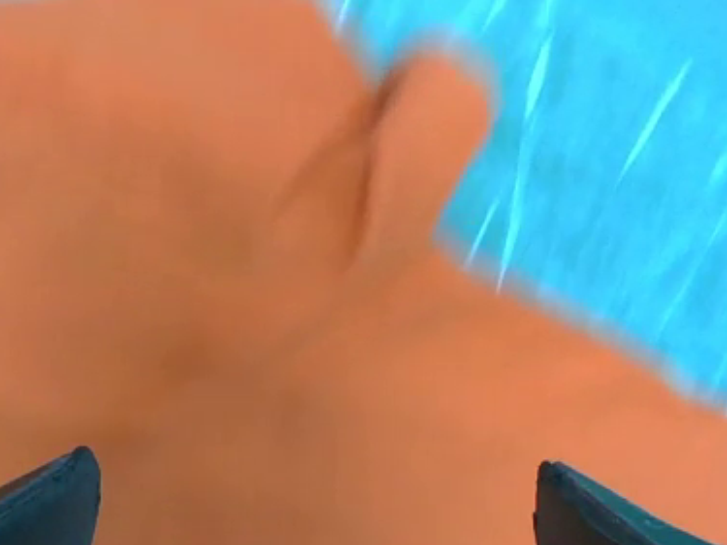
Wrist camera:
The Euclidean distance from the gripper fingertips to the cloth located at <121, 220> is 5.6in.
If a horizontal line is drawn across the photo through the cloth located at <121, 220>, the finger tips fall below it.
